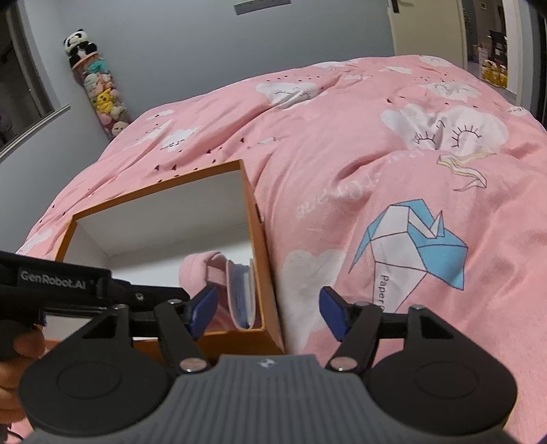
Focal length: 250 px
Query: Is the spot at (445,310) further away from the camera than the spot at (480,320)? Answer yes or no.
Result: Yes.
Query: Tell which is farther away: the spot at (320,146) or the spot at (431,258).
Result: The spot at (320,146).
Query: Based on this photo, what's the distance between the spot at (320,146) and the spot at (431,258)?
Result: 24.1 centimetres.
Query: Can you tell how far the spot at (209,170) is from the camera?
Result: 31.8 centimetres.
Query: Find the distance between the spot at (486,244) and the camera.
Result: 13.6 centimetres.
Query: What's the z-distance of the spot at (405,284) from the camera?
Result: 16.8 centimetres.
